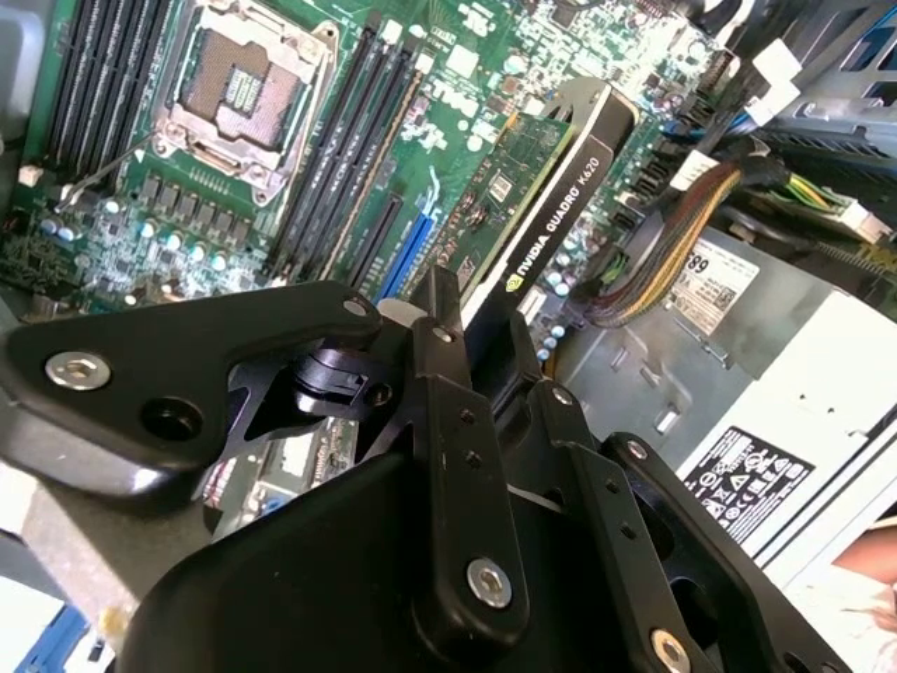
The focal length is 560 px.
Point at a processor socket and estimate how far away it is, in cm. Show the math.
Position in the image: (250, 76)
Edges: (172, 64), (314, 121)
Size in pixels = √((314 − 172)² + (121 − 64)²) = 153 px
Physical size ≈ 7.5 cm
Distance = focal length × physical size ÷ size in pixels = 560 × 7.5 ÷ 153 = 27.5 cm
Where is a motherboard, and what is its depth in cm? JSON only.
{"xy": [222, 146], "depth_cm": 29.7}
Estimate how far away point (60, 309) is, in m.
0.322
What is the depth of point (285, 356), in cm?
9.5
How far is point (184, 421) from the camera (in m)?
0.070
